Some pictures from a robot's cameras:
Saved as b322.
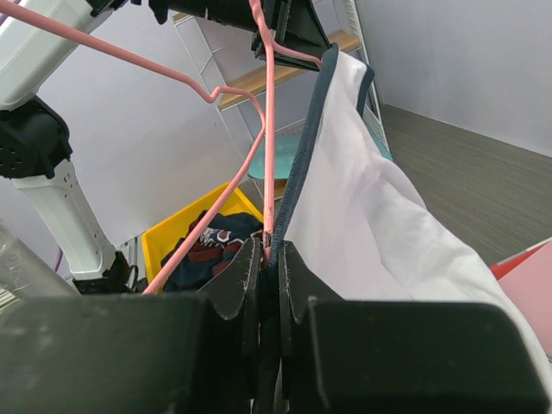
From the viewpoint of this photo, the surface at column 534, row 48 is 50.5 centimetres away.
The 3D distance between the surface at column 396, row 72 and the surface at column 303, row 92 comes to 23.4 centimetres.
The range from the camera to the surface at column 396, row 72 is 84.1 centimetres.
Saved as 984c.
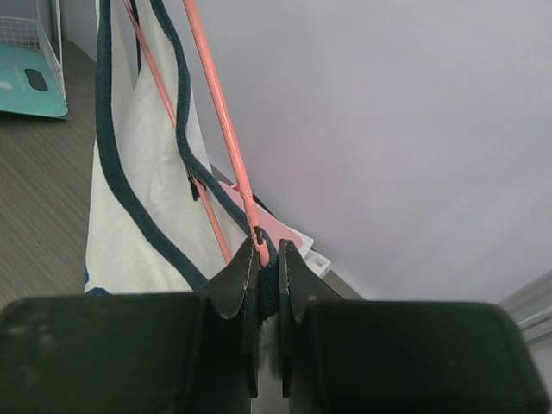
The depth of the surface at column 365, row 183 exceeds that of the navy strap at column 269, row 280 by 47.1 centimetres.
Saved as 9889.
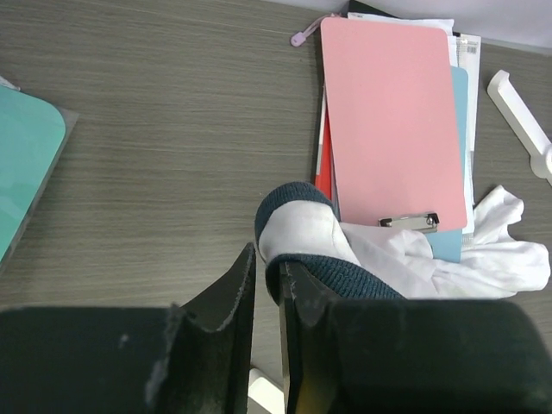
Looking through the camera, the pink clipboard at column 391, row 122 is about 48.4 centimetres away.
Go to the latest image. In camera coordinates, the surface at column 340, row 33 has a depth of 46.2 centimetres.
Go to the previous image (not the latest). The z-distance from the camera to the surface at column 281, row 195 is 70.6 centimetres.
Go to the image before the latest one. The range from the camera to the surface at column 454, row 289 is 57.9 centimetres.
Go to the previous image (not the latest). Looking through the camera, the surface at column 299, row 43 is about 54.0 centimetres away.
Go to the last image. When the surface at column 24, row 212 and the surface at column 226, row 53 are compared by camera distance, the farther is the surface at column 226, row 53.
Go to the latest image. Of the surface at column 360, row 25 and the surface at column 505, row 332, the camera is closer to the surface at column 505, row 332.
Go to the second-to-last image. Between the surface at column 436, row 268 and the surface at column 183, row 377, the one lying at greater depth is the surface at column 436, row 268.
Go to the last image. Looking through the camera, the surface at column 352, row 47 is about 46.8 centimetres away.
